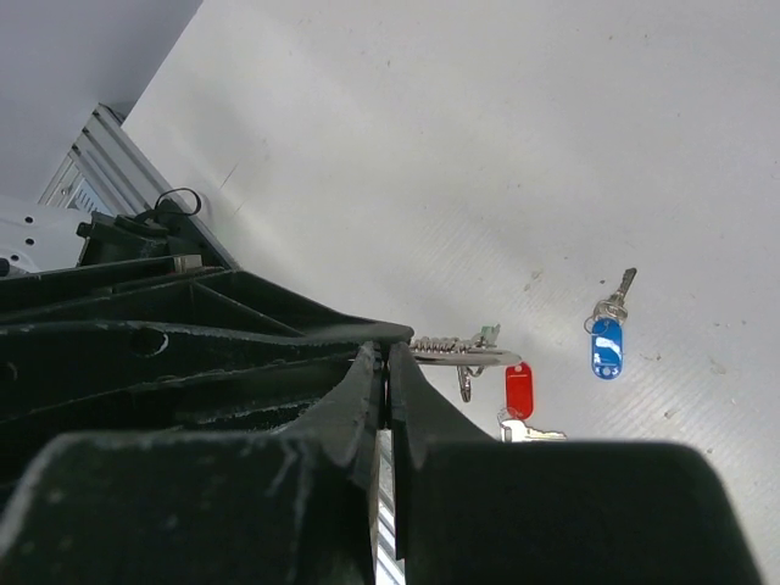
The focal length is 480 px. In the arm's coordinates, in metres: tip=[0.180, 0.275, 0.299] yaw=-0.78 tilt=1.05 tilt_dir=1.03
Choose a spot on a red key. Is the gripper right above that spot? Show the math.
Red key: pixel (518, 374)
Spot straight below the gripper: (519, 353)
Gap right in the picture ~ -0.002 m
Gap up in the picture ~ -0.018 m
Picture right, in the arm's axes = (cos(yaw), sin(yaw)) = (cos(-0.78), sin(-0.78)) = (0.711, -0.703)
Picture up, in the arm's axes = (-sin(yaw), cos(yaw)) = (0.703, 0.711)
Move = gap right * picture right + gap up * picture up = -0.002 * (0.711, -0.703) + (-0.018) * (0.703, 0.711) = (-0.014, -0.011) m
New position = tip + move = (0.180, 0.275) + (-0.014, -0.011) = (0.166, 0.264) m
Length of the move = sqrt((-0.014)**2 + (-0.011)**2) = 0.018 m
Lined up (within 0.02 m)? 0.018 < 0.02, so yes
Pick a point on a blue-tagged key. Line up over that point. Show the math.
Blue-tagged key: pixel (605, 323)
Spot straight below the gripper: (519, 353)
Gap right in the picture ~ 0.069 m
Gap up in the picture ~ 0.024 m
Picture right, in the arm's axes = (cos(yaw), sin(yaw)) = (cos(-0.78), sin(-0.78)) = (0.711, -0.703)
Picture up, in the arm's axes = (-sin(yaw), cos(yaw)) = (0.703, 0.711)
Move = gap right * picture right + gap up * picture up = 0.069 * (0.711, -0.703) + 0.024 * (0.703, 0.711) = (0.066, -0.031) m
New position = tip + move = (0.180, 0.275) + (0.066, -0.031) = (0.246, 0.244) m
Length of the move = sqrt(0.066**2 + (-0.031)**2) = 0.073 m
Lined up before the move (within 0.02 m)? 0.073 >= 0.02, so no
